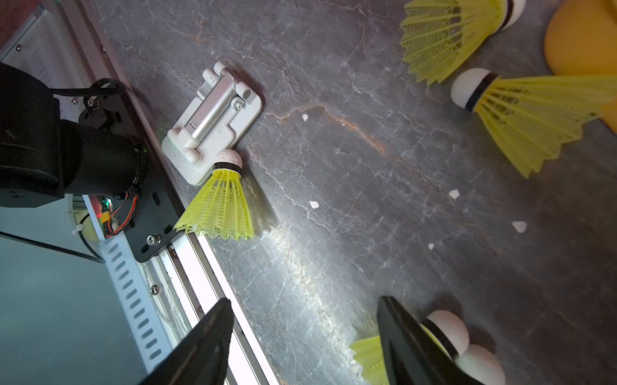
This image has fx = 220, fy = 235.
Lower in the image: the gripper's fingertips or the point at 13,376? the point at 13,376
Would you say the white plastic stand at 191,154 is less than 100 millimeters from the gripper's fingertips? no
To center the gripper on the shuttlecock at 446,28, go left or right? right
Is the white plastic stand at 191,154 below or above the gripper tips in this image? above
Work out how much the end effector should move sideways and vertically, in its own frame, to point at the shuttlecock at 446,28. 108 millimeters right, 116 millimeters up
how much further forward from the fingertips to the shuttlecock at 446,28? 139 millimeters
